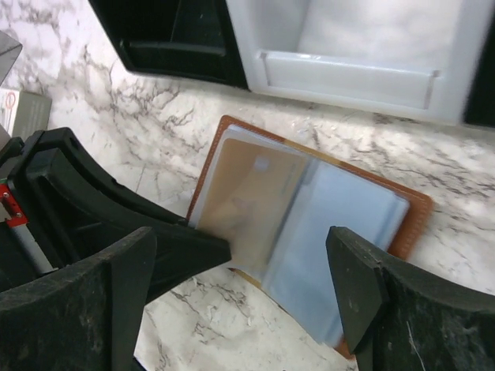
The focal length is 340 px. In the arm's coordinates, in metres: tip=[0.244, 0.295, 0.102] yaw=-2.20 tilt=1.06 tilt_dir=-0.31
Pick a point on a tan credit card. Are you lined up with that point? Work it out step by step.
Tan credit card: pixel (258, 171)
Where the gripper would land if lowered vertically: (303, 231)
Error right in the picture: about -0.025 m
Error up in the picture: about 0.038 m
Picture right, in the arm's axes = (cos(yaw), sin(yaw)) = (cos(-2.20), sin(-2.20)) = (-0.589, -0.808)
Picture up, in the arm's axes = (-sin(yaw), cos(yaw)) = (0.808, -0.589)
Move = error right * picture right + error up * picture up = -0.025 * (-0.589, -0.808) + 0.038 * (0.808, -0.589) = (0.045, -0.002) m
New position = tip + move = (0.244, 0.295) + (0.045, -0.002) = (0.289, 0.293) m
Length of the move = sqrt(0.045^2 + (-0.002)^2) = 0.045 m
Lined up (within 0.02 m)? 0.045 >= 0.02, so no
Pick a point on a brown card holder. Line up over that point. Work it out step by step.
Brown card holder: pixel (421, 204)
Where the gripper would land if lowered vertically: (303, 231)
Error right in the picture: about 0.066 m
Error up in the picture: about 0.015 m
Picture right, in the arm's axes = (cos(yaw), sin(yaw)) = (cos(-2.20), sin(-2.20)) = (-0.589, -0.808)
Picture up, in the arm's axes = (-sin(yaw), cos(yaw)) = (0.808, -0.589)
Move = error right * picture right + error up * picture up = 0.066 * (-0.589, -0.808) + 0.015 * (0.808, -0.589) = (-0.027, -0.062) m
New position = tip + move = (0.244, 0.295) + (-0.027, -0.062) = (0.217, 0.233) m
Length of the move = sqrt((-0.027)^2 + (-0.062)^2) = 0.068 m
Already lined up (within 0.02 m)? 0.068 >= 0.02, so no
